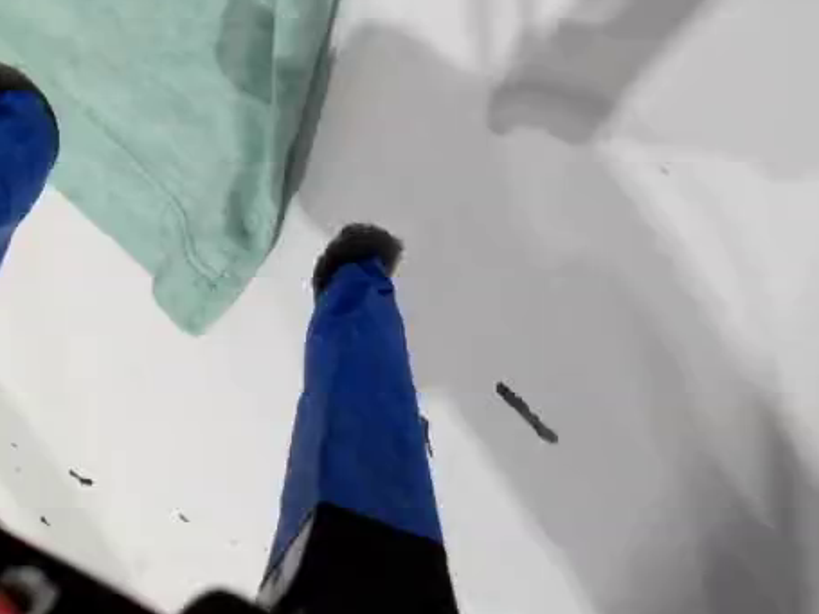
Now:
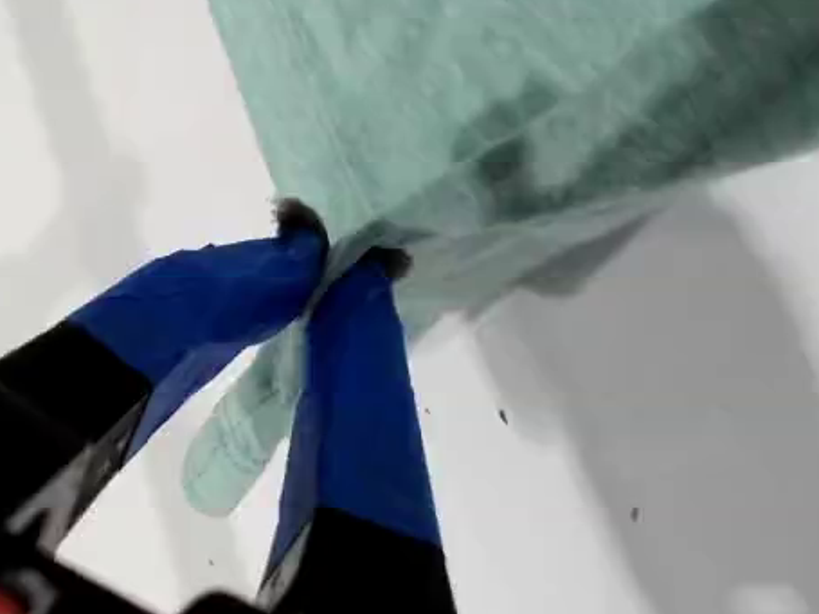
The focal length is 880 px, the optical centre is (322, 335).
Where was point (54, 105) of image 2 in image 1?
out of view
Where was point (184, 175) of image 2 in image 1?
out of view
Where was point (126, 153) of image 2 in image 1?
out of view
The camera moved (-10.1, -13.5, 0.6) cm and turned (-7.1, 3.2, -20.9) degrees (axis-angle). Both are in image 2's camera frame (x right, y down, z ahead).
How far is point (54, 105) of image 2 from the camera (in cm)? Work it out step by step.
Same point in image 1: out of view, so can't triangulate
Depth by eye ≈ 37.5 cm
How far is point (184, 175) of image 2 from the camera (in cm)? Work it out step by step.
Same point in image 1: out of view, so can't triangulate
Depth by eye ≈ 33.2 cm
